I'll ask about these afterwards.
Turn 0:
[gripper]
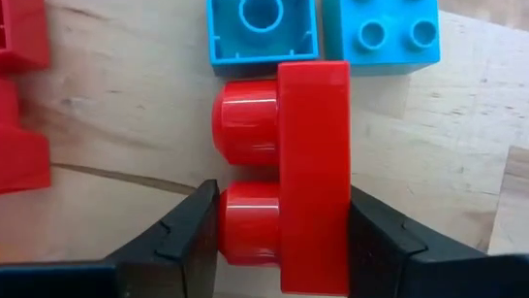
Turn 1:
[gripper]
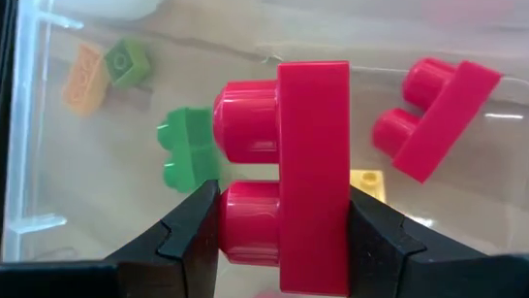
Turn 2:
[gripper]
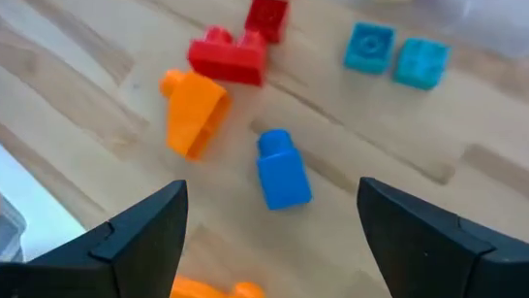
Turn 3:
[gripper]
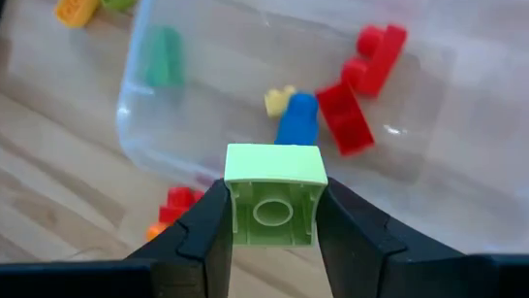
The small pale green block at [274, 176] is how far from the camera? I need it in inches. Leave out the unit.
4.0

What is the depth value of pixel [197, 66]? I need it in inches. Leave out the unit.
14.0

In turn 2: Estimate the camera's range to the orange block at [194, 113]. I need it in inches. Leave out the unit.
9.7

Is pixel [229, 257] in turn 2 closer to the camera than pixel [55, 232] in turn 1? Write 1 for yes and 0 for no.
1

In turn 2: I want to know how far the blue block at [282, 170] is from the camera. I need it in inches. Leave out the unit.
9.1

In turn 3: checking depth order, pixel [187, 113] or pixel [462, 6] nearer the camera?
pixel [462, 6]

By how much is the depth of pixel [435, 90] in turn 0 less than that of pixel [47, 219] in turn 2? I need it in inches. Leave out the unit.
4.7

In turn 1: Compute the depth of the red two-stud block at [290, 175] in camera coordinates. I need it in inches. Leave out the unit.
3.4

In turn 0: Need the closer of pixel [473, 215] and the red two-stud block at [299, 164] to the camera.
red two-stud block at [299, 164]

